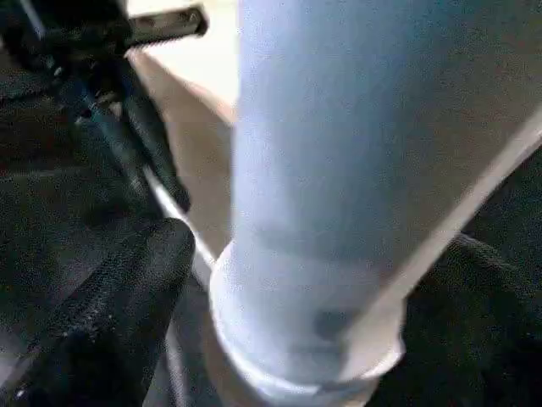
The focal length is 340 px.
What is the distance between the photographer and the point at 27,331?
22.3cm

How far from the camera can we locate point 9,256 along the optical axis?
0.839 ft

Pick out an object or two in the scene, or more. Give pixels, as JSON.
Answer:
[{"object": "leaning leg", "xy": [323, 170]}]
